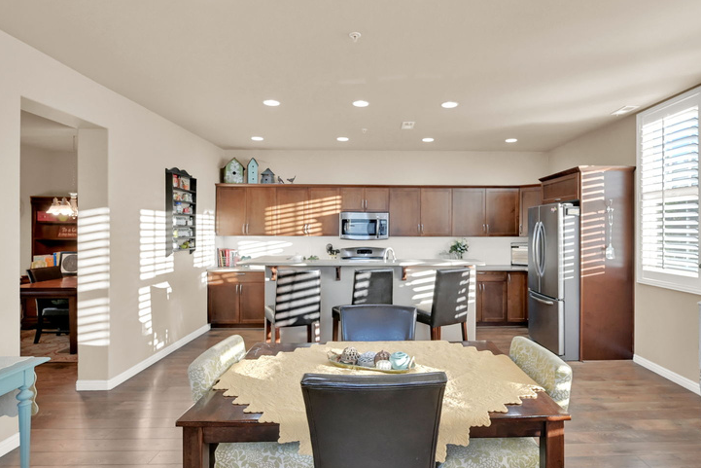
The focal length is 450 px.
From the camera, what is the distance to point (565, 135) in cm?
569

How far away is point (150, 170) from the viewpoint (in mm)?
4808

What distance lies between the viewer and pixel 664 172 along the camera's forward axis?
13.3ft

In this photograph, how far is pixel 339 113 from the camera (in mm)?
4793

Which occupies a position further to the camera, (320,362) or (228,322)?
(228,322)

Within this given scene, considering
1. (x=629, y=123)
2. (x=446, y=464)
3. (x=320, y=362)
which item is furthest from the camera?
(x=629, y=123)

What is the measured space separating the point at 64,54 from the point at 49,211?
11.9 feet

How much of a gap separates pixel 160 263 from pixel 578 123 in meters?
4.87

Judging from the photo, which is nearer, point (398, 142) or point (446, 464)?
point (446, 464)

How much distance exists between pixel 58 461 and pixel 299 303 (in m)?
2.01

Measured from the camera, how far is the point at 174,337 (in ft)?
17.7

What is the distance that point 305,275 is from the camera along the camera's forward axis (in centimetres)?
419

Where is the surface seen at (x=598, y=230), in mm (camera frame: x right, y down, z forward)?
(2621, -40, 4599)

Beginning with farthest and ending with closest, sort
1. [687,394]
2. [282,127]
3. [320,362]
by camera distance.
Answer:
[282,127] → [687,394] → [320,362]

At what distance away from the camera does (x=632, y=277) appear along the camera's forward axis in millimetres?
4599

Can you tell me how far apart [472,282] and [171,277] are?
3.40 metres

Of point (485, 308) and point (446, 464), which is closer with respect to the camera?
point (446, 464)

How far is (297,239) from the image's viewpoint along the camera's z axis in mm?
7052

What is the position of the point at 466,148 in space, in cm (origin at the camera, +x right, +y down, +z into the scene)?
(173, -127, 666)

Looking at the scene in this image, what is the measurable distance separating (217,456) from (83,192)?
10.2 feet

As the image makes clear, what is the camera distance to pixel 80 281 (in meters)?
4.03

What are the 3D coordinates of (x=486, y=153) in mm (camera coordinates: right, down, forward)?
(2122, -1247, 6919)

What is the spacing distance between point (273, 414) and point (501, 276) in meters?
5.42
